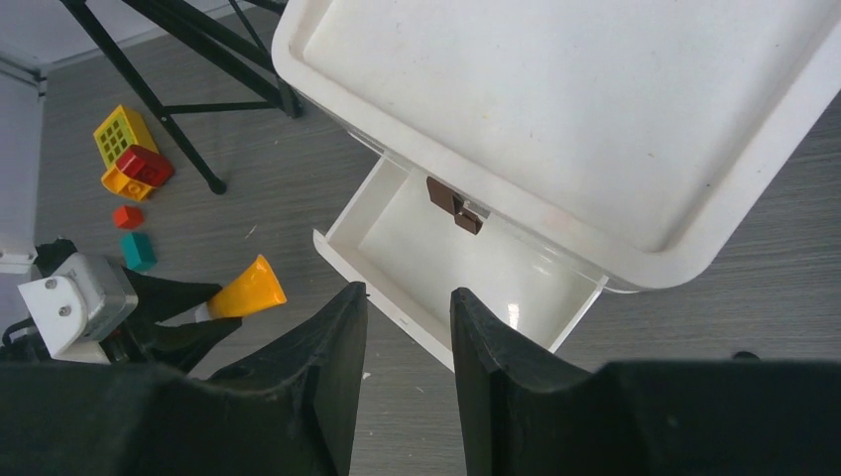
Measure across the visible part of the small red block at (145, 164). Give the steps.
True size ≈ 4.3 cm
Endpoints: (138, 180), (153, 151)
Apparent size = sqrt((153 - 138)^2 + (180 - 151)^2) = 33 px
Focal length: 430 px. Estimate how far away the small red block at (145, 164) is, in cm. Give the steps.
Distance = focal length * true size / apparent size = 430 * 4.3 / 33 = 56.0 cm
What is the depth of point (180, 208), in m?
0.603
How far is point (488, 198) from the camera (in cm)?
21.6
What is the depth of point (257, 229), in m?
0.558
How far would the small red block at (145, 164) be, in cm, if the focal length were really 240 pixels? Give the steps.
Distance = focal length * true size / apparent size = 240 * 4.3 / 33 = 31.3 cm
